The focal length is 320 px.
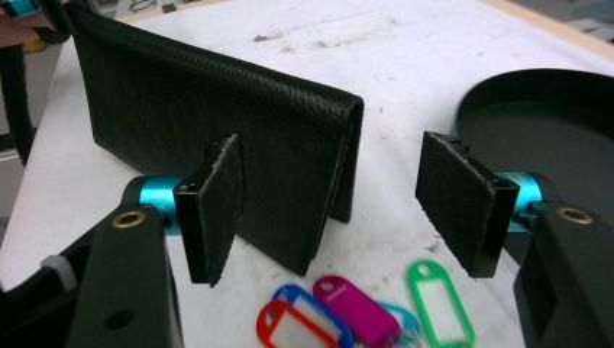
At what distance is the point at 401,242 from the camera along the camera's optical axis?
179 mm

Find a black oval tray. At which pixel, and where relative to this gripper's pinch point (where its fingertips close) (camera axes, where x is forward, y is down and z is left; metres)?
(572, 93), offset (0.120, -0.069, -0.189)

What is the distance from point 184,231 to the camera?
0.243 feet

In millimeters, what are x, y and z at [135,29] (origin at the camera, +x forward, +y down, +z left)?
(175, -81, 96)

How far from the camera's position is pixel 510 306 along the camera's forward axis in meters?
0.152

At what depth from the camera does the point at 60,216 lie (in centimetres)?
20.7

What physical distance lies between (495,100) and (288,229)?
19.8 centimetres

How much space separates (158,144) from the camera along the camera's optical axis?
0.193 metres

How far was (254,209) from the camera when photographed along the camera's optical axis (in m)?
0.169

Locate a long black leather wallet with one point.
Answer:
(210, 137)

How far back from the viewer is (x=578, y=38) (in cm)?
34.5

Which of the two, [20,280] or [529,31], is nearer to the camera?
[20,280]

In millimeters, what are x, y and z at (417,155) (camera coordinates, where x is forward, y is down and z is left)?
(224, -13, -79)

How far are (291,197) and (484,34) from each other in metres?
0.326

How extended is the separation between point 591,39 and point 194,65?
0.431m

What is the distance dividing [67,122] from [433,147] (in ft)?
1.022

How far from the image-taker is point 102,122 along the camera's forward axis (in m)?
0.219

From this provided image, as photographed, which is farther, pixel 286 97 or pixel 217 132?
pixel 217 132
